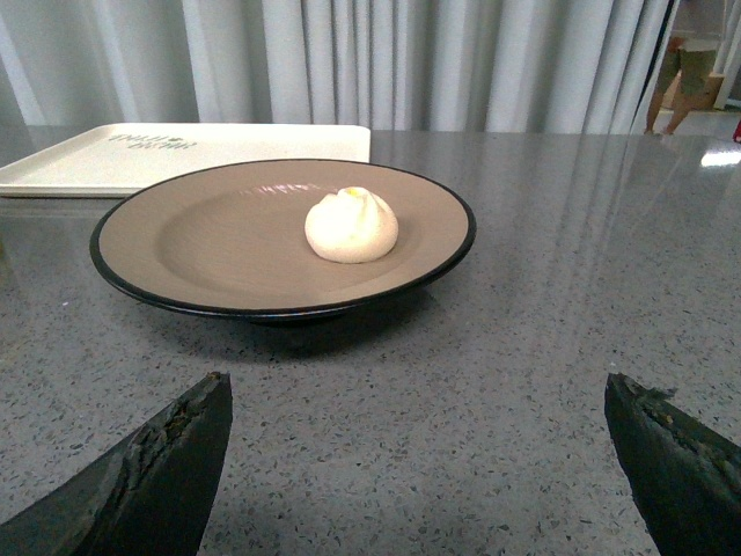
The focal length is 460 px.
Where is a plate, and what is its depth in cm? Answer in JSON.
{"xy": [210, 242], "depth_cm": 29.9}
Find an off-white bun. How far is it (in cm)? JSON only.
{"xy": [351, 226], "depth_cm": 26.8}
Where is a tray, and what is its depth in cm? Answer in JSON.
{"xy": [117, 159], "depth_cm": 54.5}
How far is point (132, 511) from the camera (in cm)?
6.8
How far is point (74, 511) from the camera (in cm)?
6.2
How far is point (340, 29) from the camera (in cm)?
63.1
